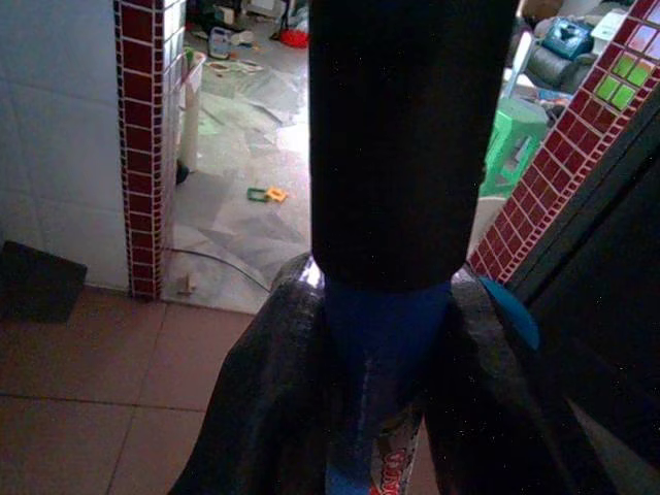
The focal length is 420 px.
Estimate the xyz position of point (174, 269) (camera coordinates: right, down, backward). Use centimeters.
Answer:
(-41.4, 7.1, -108.8)

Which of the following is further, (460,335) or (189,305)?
(189,305)

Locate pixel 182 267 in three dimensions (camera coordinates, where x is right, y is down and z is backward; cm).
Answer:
(-40.1, 6.7, -110.2)

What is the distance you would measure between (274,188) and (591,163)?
95.6 centimetres

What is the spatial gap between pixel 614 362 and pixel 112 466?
1.089 meters

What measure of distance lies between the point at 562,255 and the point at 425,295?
1086 millimetres

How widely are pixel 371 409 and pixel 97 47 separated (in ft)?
2.517

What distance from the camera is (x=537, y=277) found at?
105.8 cm

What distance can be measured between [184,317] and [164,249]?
16.5cm

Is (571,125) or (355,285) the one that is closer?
(355,285)

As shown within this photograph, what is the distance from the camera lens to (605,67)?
871mm

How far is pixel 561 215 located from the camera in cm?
94.9

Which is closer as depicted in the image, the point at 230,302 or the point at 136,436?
the point at 136,436

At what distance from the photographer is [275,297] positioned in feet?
0.232

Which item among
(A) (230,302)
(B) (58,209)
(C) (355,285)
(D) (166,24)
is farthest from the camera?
(A) (230,302)

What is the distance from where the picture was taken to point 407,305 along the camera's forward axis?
0.200ft

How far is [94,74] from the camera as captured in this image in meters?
0.679

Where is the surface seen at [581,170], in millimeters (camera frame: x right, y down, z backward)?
(527, -153, -896)

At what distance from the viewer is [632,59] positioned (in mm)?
813

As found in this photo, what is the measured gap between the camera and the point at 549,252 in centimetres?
101.4

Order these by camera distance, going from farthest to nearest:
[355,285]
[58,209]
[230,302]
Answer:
[230,302], [58,209], [355,285]

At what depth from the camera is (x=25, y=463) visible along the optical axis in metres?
0.705
